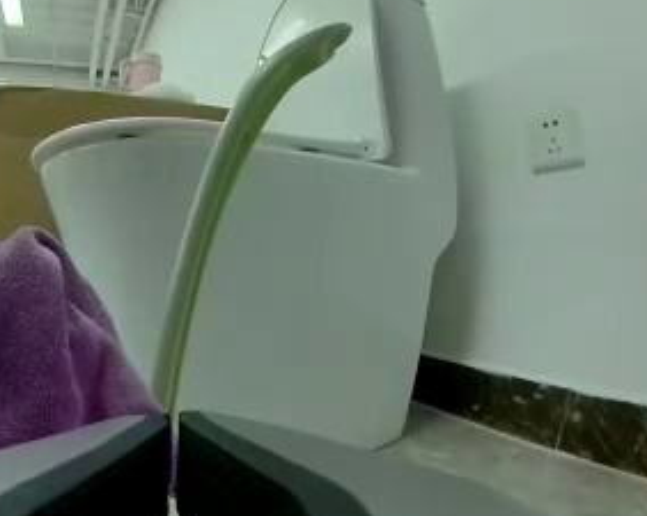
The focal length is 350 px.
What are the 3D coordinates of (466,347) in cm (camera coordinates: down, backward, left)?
(15.5, -65.4, -26.2)

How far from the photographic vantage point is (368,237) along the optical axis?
17.34 inches

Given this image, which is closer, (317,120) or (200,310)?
(200,310)

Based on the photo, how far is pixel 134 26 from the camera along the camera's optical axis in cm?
274.6

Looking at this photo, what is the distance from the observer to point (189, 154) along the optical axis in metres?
0.295

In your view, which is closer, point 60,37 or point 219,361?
point 219,361

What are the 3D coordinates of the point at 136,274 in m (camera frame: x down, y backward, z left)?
(0.016, -0.292, 0.172)

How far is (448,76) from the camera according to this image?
2.206ft

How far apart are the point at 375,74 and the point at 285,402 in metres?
0.436

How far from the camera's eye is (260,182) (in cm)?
34.0

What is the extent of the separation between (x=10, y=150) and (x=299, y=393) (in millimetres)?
691

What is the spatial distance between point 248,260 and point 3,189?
555 mm

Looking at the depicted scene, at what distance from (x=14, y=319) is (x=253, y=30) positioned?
1.456 metres

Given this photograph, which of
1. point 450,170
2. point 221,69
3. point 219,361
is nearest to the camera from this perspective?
point 219,361

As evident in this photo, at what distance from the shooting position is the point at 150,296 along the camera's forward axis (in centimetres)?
29.8

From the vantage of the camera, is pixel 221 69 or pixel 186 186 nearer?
pixel 186 186

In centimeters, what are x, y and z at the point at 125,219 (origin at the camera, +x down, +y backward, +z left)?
(-3.7, -28.1, 17.9)

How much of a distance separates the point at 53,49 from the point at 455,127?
4.601 metres

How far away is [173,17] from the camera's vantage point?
203.6 centimetres

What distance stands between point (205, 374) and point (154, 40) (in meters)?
3.203

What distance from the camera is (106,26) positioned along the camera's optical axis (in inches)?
103.04

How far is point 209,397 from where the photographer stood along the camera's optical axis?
33.7cm

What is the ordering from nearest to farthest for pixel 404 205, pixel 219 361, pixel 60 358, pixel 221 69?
1. pixel 60 358
2. pixel 219 361
3. pixel 404 205
4. pixel 221 69
